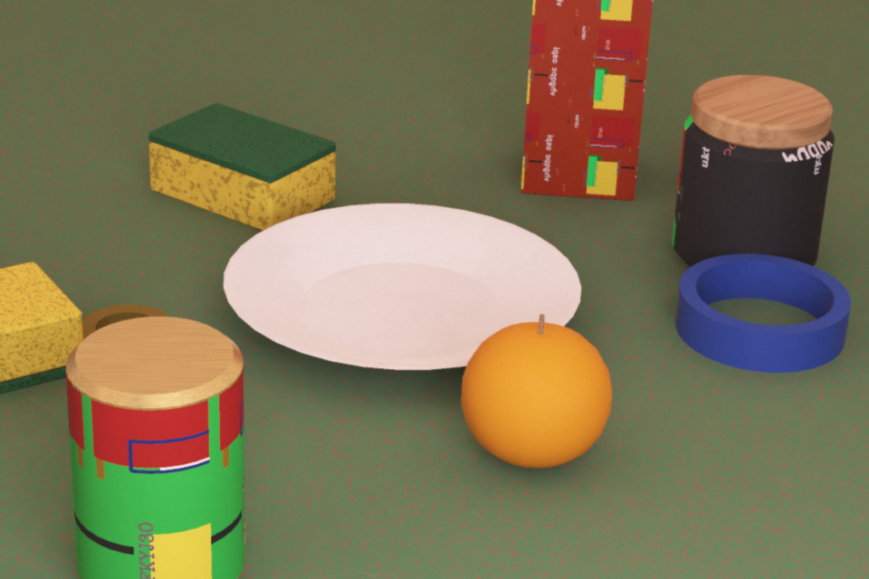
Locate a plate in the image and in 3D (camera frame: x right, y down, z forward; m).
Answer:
[396,283], at (-0.021, -0.003, 1.122)

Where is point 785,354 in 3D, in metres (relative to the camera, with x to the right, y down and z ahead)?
(0.187, 0.034, 1.051)

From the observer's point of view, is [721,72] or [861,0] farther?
[861,0]

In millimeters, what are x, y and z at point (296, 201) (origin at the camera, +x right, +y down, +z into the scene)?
(-83, -53, 1189)

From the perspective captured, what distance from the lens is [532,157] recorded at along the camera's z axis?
1232 millimetres

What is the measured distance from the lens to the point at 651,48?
148.3cm

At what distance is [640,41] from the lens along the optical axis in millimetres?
1191

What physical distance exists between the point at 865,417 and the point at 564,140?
29.7 centimetres

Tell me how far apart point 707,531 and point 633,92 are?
14.52 inches

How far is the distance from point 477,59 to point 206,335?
64.6 cm

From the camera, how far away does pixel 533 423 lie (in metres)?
0.93

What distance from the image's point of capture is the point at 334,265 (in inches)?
44.67

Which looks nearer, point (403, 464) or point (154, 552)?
point (154, 552)

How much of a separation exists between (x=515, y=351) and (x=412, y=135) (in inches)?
16.19

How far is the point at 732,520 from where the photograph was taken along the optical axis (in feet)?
3.05

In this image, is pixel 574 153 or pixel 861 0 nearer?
pixel 574 153

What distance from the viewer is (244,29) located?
1486 mm

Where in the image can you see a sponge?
(242,166)

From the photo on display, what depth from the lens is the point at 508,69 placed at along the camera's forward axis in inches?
56.45
